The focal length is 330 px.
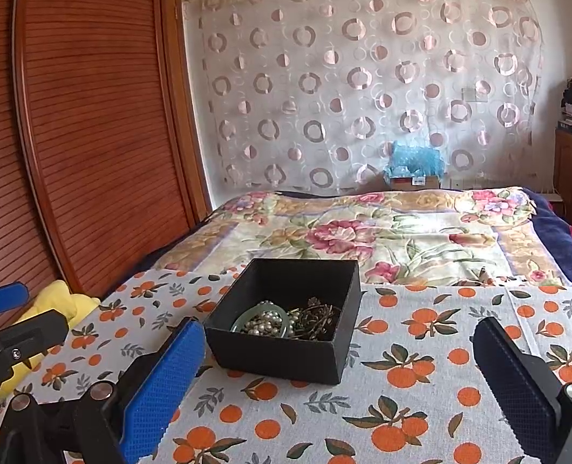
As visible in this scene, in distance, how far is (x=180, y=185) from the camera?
144.3 cm

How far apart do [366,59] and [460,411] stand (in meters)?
2.045

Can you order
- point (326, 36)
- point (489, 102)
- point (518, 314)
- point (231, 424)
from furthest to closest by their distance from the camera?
point (326, 36) → point (489, 102) → point (518, 314) → point (231, 424)

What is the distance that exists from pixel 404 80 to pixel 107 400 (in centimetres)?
213.2

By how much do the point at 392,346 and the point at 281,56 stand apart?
2.096 metres

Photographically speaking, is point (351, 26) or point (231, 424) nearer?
point (231, 424)

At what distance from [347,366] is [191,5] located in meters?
2.586

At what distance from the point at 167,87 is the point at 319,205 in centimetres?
87.0

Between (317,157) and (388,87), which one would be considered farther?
(317,157)

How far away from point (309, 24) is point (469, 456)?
7.281 feet

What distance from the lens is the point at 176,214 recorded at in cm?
141.0

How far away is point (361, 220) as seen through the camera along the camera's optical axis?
1.296m

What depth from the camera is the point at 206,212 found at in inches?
97.29

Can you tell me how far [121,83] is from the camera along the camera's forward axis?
3.437 ft

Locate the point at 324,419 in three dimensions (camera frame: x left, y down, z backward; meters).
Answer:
(-0.026, 0.155, -0.243)

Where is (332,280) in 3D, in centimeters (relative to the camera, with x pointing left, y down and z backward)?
(-5.1, 5.4, -36.4)

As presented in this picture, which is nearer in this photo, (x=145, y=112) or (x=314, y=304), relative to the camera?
(x=314, y=304)

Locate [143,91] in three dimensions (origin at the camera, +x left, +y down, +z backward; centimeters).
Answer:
(59.0, -55.0, -116.6)

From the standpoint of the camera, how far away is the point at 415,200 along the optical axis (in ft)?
4.360

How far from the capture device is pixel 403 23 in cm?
163.9

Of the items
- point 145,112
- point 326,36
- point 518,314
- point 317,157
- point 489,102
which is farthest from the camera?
point 317,157

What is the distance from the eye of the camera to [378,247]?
106.6cm

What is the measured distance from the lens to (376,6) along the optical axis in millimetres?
1643
